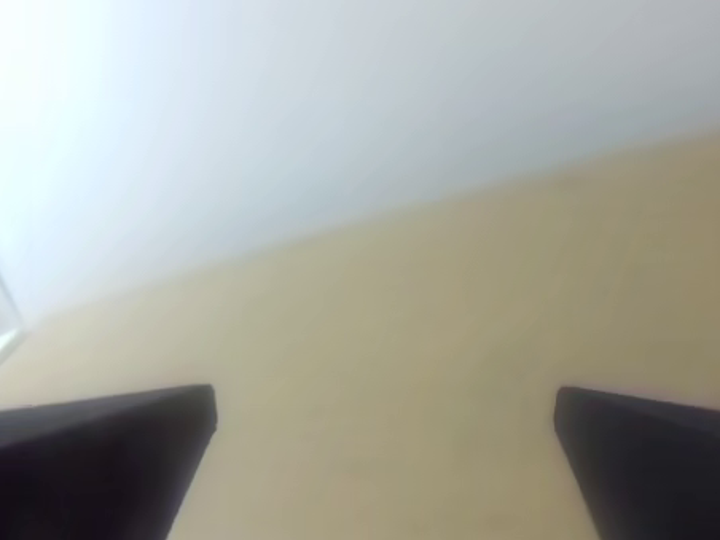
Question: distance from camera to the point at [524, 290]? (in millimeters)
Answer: Around 372mm.

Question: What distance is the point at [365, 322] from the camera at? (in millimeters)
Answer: Around 424mm.

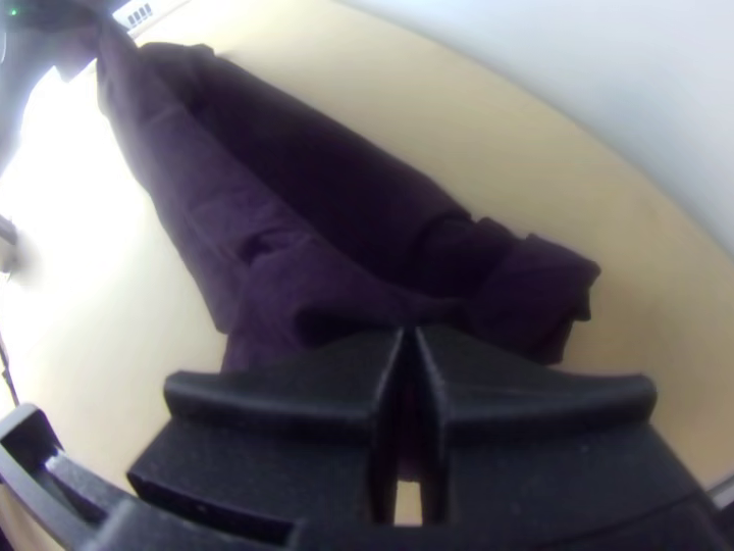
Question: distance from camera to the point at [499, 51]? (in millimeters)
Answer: Around 418mm.

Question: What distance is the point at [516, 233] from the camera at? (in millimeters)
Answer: Around 290mm.

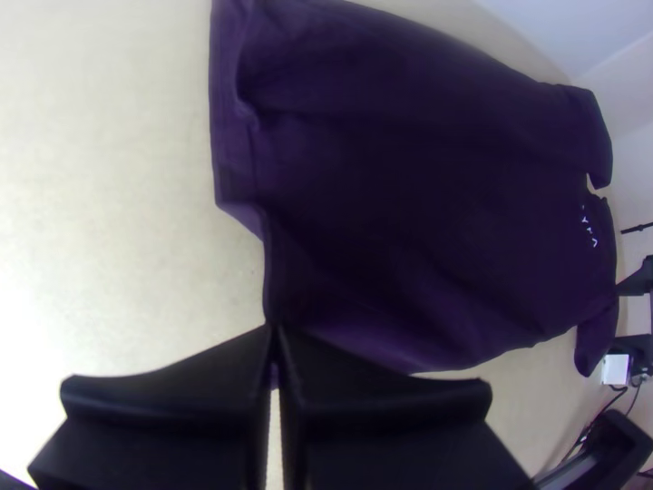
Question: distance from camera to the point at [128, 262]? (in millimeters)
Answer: Around 130mm.

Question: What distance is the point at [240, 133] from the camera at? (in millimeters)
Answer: Around 155mm.

